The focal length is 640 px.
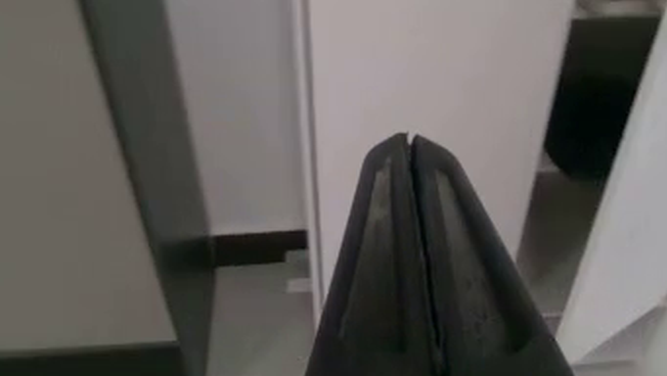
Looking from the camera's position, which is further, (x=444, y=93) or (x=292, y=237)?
(x=292, y=237)

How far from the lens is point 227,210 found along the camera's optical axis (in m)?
0.96

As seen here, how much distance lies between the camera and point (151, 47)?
69.5cm

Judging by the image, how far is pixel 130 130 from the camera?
0.60 metres

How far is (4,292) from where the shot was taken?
2.304 feet

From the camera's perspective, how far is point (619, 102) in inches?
30.30

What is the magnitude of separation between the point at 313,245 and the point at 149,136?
0.21m

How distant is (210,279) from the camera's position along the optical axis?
0.95 meters

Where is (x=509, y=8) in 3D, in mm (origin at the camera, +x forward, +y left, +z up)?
(582, -161, 164)

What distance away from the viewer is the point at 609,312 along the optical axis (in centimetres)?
72.6

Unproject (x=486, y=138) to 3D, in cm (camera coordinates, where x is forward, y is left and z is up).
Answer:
(65.7, -15.7, 5.1)

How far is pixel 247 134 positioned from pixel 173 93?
0.13m

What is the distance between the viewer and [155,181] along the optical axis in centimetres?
68.2

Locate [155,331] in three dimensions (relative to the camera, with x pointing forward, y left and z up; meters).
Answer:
(0.754, 0.206, -0.167)

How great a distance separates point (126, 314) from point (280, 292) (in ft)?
0.91

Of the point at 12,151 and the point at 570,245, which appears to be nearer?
the point at 12,151

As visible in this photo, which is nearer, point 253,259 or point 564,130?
point 564,130

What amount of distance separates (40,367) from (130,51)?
1.358ft

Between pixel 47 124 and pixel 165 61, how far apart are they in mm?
202

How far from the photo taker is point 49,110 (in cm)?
57.3

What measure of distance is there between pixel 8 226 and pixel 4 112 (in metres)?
0.13
